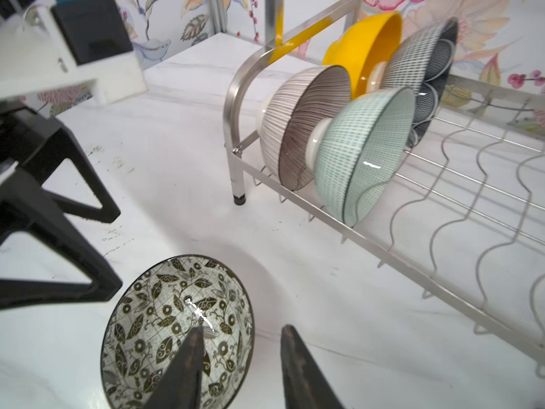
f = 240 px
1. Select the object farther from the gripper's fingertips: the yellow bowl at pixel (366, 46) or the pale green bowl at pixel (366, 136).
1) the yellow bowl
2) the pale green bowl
1) the yellow bowl
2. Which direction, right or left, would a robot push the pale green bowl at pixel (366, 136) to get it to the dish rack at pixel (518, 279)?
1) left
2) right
2) right
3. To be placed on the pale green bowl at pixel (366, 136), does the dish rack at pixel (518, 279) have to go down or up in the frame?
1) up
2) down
1) up
